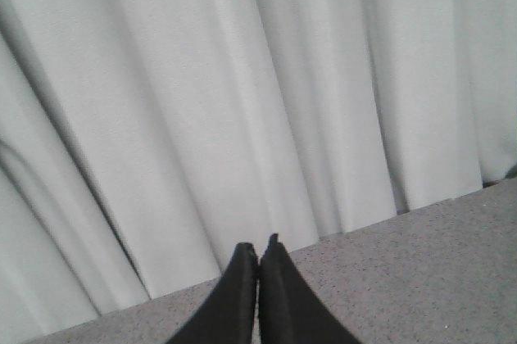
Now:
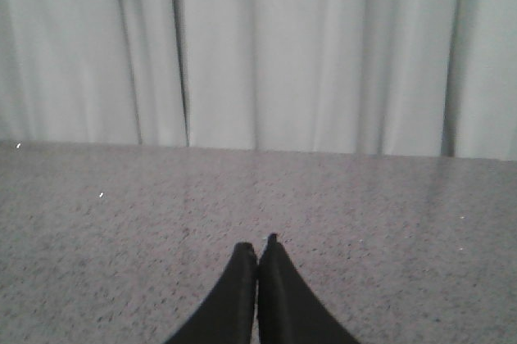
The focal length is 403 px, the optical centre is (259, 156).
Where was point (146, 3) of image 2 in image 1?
[52, 194]
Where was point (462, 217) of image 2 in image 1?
[445, 320]
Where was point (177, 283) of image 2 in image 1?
out of view
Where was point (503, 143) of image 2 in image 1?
[450, 183]
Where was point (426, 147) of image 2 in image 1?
[382, 211]
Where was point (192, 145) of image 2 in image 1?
[154, 297]
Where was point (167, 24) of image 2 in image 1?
[84, 205]
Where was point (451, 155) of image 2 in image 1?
[407, 205]
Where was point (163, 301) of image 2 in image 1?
out of view
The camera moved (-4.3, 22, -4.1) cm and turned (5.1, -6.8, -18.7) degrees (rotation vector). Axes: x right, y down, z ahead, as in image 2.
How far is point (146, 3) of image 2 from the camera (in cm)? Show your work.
Same point in image 1: (52, 194)
Lens distortion: small
Corrected for the turn = (52, 194) rotated by (-5.1, 6.8, 18.7) degrees = (101, 169)
Parallax in y = 169 - 3 = 166 px
Pixels from centre = 169 - 156 = 13 px
Depth = (focal length * move down - pixels from centre * move ahead) / parallax = (403 * 22 - 13 * (-4.1)) / 166 = (8866 - (-53.3)) / 166 = 8919.3 / 166 = 53.7 cm
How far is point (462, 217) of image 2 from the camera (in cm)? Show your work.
Same point in image 1: (445, 320)
Lens distortion: small
Corrected for the turn = (445, 320) rotated by (-5.1, 6.8, 18.7) degrees = (440, 440)
Parallax in y = 440 - 217 = 223 px
Pixels from centre = 440 - 156 = 284 px
Depth = (focal length * move down - pixels from centre * move ahead) / parallax = (403 * 22 - 284 * (-4.1)) / 223 = (8866 - (-1164.4)) / 223 = 10030.4 / 223 = 45.0 cm
